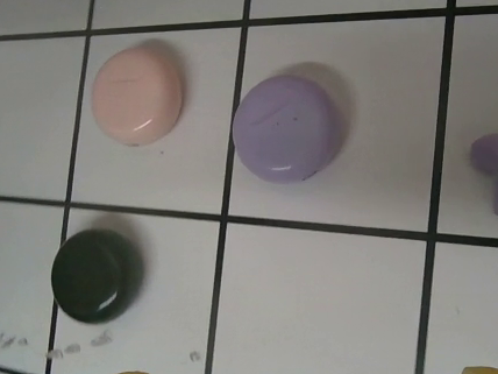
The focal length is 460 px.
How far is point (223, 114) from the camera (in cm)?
23.4
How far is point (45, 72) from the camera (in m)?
0.273
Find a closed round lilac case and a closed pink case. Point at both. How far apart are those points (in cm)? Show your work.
Closed round lilac case: pixel (287, 127), depth ~ 20.0 cm
Closed pink case: pixel (135, 94), depth ~ 22.9 cm
Gap across the image ~ 8.0 cm
Depth gap = 22.9 - 20.0 = 2.9 cm
Distance = sqrt(gap across the image**2 + depth gap**2) = sqrt(8.0**2 + 2.9**2) = 8.5 cm
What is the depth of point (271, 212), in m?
0.222
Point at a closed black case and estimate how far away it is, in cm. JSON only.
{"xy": [95, 275], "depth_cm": 23.1}
